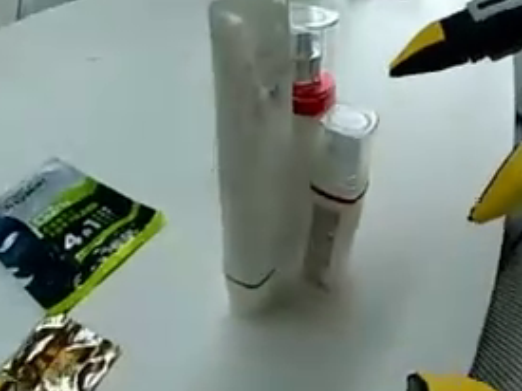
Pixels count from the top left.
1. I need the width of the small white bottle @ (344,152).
Maybe 2.9cm.
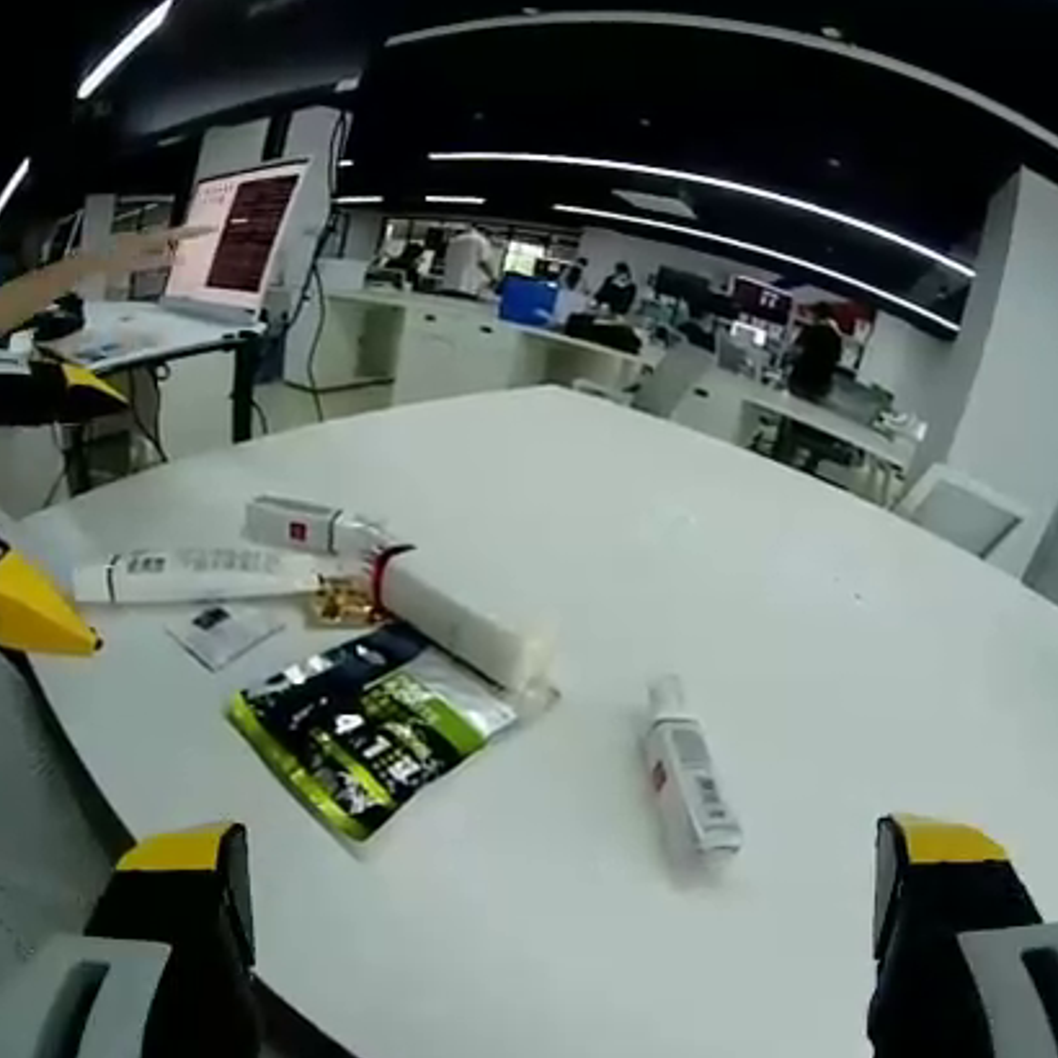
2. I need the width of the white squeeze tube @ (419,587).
Maybe 4.2cm.
